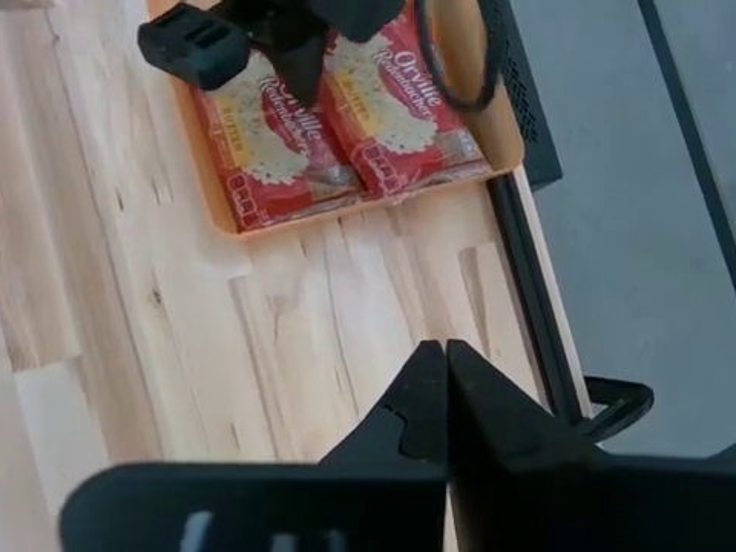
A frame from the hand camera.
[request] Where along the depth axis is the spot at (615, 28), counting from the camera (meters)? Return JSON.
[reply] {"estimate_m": 1.480}
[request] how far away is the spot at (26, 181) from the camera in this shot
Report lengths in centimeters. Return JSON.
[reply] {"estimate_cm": 35.1}
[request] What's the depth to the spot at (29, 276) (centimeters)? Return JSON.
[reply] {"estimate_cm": 34.0}
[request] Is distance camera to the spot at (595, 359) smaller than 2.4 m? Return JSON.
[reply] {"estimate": true}
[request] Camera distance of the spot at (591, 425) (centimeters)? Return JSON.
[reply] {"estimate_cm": 41.7}
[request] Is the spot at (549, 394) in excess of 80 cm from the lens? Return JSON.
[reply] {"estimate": false}
